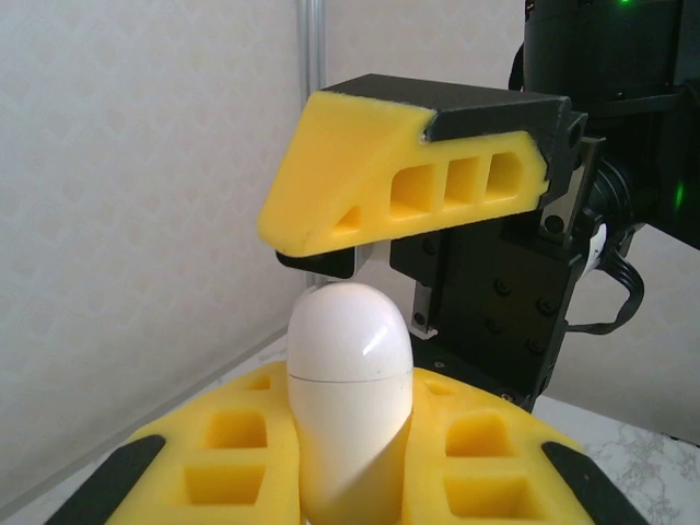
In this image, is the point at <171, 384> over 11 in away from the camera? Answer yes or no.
yes

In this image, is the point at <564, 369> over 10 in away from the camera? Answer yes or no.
yes

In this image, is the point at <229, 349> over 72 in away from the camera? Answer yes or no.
no

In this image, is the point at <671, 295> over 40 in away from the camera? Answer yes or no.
no

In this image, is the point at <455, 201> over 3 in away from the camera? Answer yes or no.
yes

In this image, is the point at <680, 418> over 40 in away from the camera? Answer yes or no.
no

